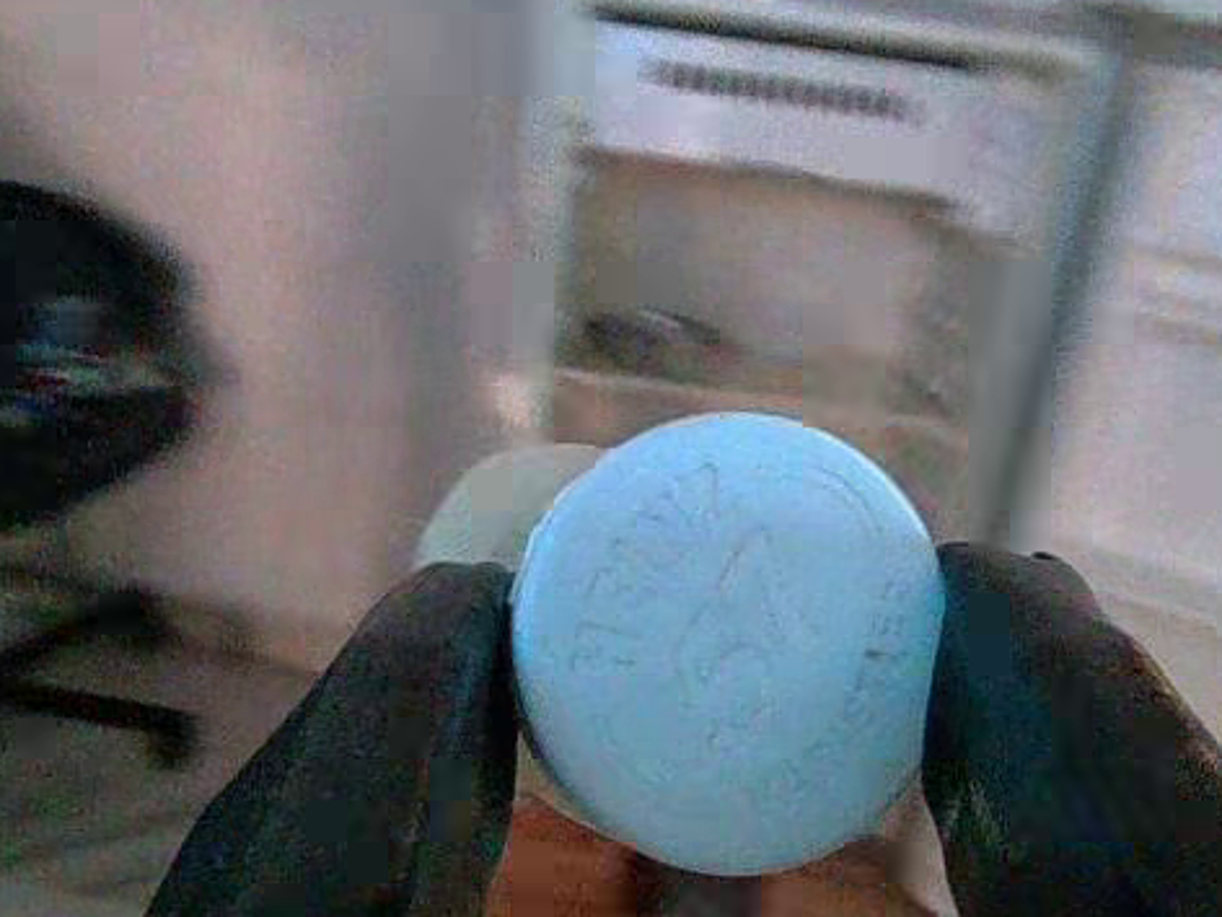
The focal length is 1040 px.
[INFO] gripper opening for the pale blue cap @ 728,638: 1.4 in.
